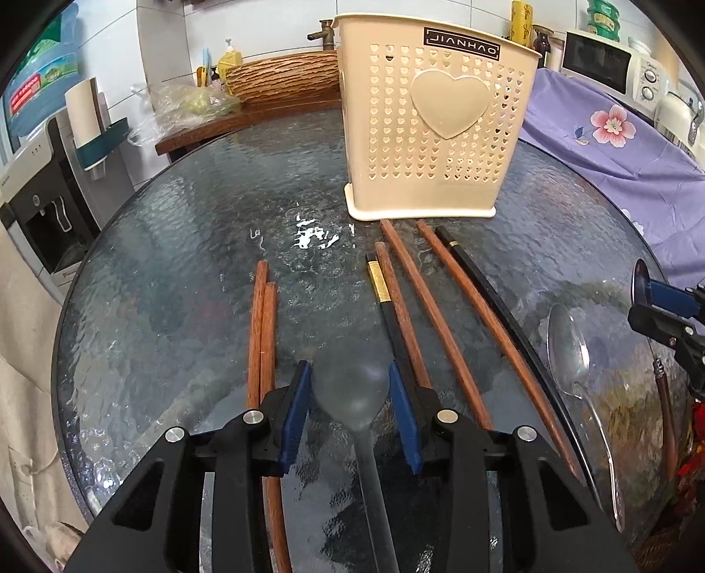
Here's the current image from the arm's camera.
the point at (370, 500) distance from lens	9 cm
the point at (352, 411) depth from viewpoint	12 cm
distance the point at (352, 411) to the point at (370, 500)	4 cm
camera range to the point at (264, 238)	20 cm
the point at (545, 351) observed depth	13 cm
